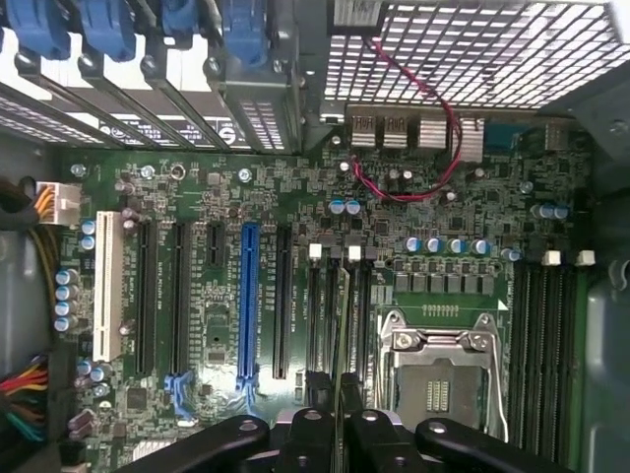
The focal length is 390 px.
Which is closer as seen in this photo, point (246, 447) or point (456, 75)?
point (246, 447)

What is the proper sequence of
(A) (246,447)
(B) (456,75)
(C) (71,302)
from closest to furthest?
1. (A) (246,447)
2. (B) (456,75)
3. (C) (71,302)

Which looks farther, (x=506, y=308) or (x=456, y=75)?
(x=506, y=308)

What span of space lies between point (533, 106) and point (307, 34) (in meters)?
0.131

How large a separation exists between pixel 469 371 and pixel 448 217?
9.5 cm

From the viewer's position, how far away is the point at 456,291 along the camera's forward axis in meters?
0.231

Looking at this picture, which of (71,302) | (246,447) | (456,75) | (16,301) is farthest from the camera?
(71,302)

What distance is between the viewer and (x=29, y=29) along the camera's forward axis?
11.1 centimetres

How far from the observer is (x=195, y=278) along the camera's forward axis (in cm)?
23.4

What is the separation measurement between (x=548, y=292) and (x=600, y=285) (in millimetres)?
30

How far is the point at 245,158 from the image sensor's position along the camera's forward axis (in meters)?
0.234

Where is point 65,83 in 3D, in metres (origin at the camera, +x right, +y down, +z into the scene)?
(-0.088, -0.056, 0.135)

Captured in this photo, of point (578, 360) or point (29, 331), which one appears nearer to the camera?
point (29, 331)

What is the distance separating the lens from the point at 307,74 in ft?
0.536

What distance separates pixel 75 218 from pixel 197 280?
0.080 metres

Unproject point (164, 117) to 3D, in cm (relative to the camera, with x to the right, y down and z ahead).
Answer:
(-6.5, -5.3, 16.7)

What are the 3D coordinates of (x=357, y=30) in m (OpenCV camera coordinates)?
(0.012, -0.057, 0.104)

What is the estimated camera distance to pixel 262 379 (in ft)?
0.767

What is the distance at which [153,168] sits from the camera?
0.233 meters

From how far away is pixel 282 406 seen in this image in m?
0.234

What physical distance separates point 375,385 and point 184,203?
15.9 cm

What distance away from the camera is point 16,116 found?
171 mm

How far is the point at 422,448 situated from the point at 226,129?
0.505 feet
